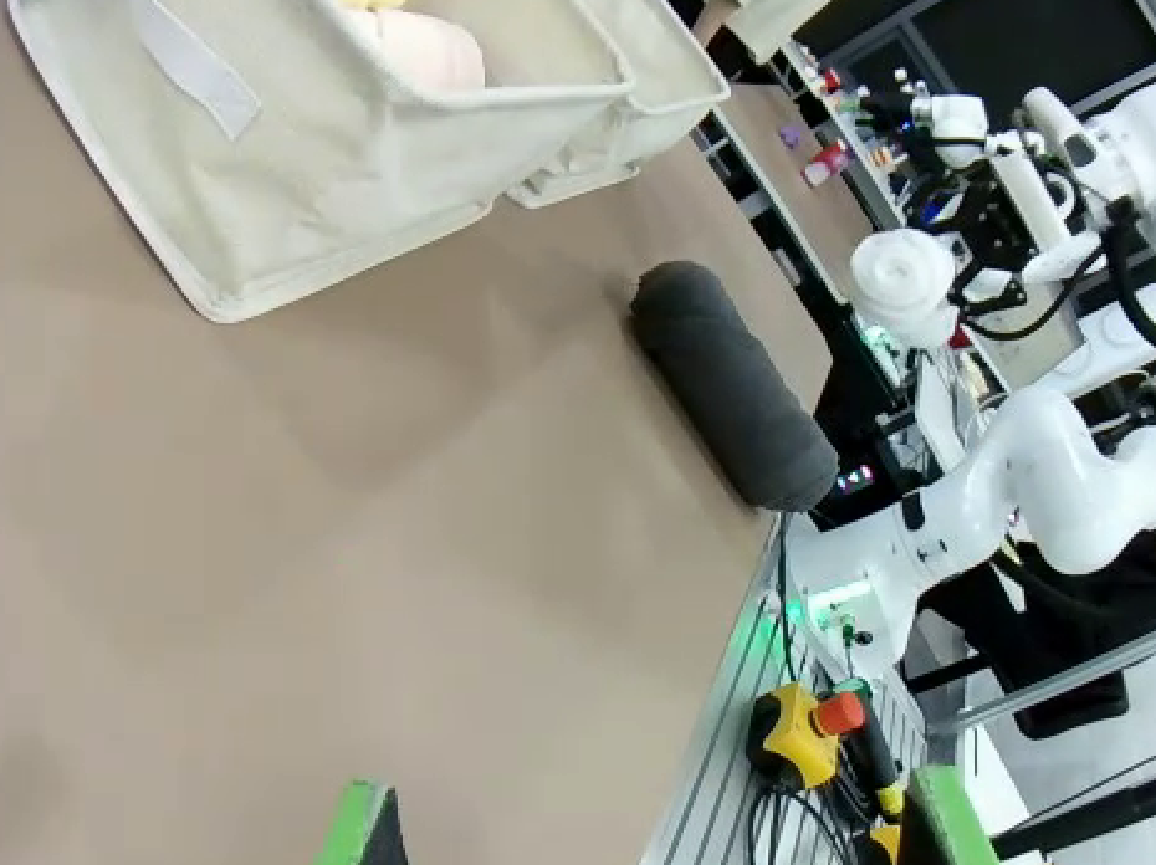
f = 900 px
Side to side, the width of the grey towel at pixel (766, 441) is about 7cm.
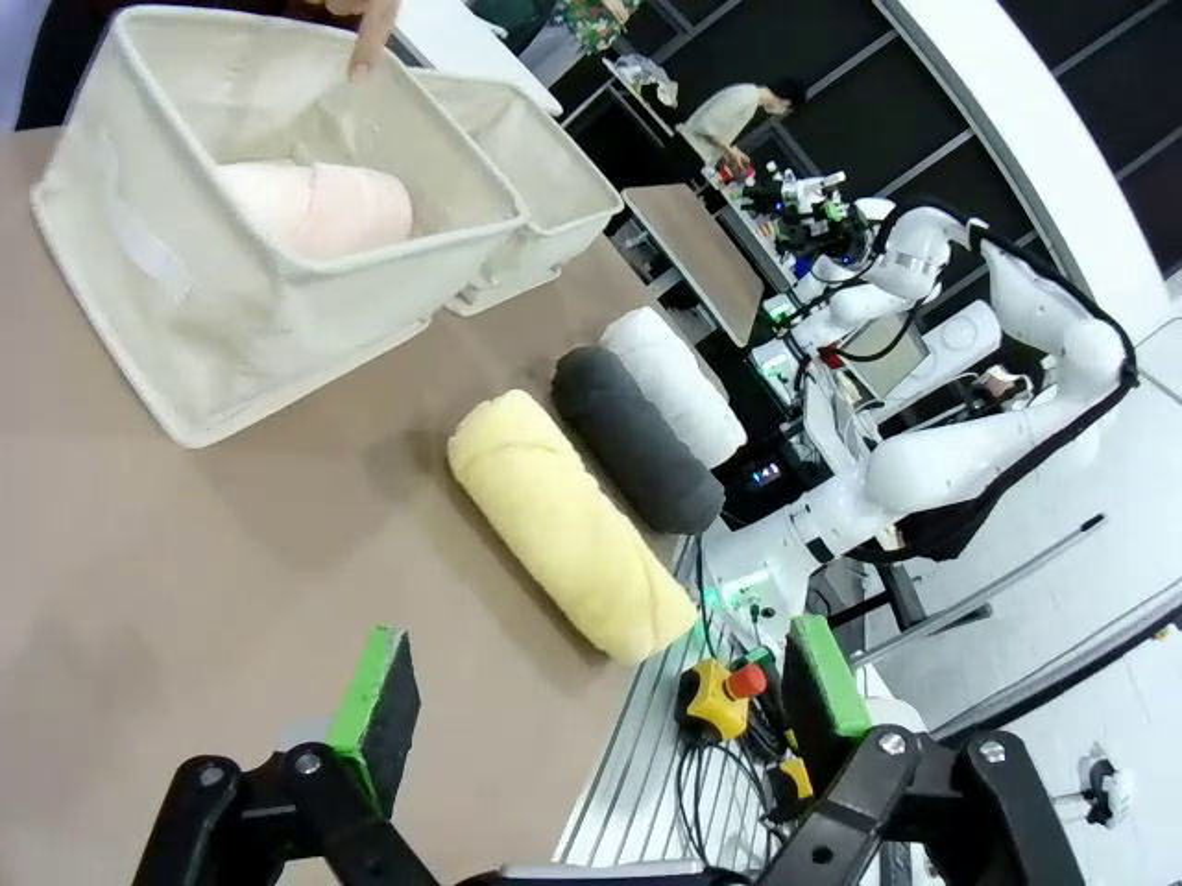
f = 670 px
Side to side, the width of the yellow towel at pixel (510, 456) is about 7cm.
